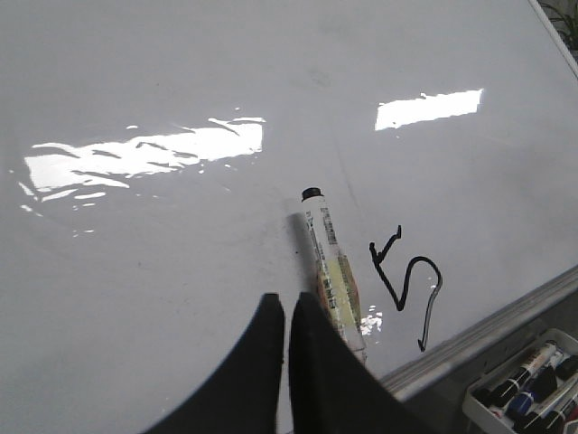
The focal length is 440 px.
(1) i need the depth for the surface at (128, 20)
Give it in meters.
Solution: Its depth is about 0.313 m.
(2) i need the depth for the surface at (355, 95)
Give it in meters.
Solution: Its depth is about 0.395 m.
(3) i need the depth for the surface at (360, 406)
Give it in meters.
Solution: Its depth is about 0.068 m.
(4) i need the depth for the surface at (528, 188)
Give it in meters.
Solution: Its depth is about 0.459 m.
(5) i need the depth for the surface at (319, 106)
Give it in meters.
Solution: Its depth is about 0.369 m.
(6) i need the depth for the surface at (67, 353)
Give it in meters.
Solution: Its depth is about 0.223 m.
